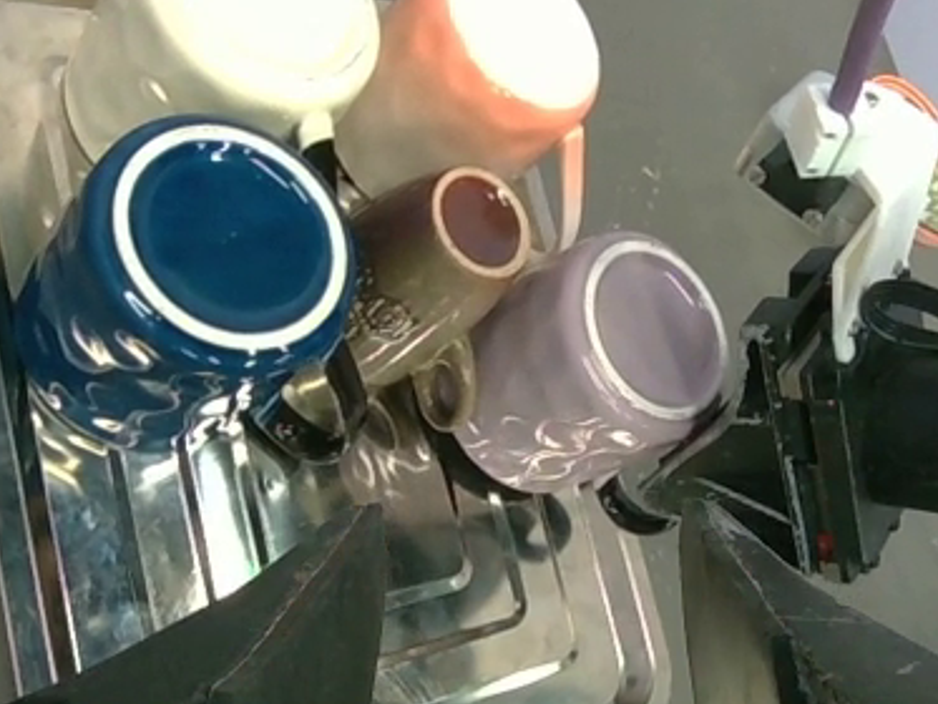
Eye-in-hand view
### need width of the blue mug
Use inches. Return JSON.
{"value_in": 3.9}

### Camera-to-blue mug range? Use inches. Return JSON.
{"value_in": 10.7}

